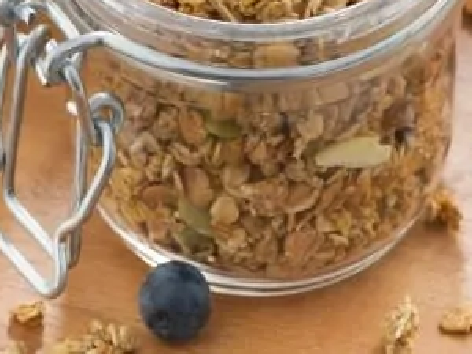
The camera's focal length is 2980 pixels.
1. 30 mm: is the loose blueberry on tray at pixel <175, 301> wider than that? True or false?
False
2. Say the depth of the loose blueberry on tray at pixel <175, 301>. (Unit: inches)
20.1 in, roughly.
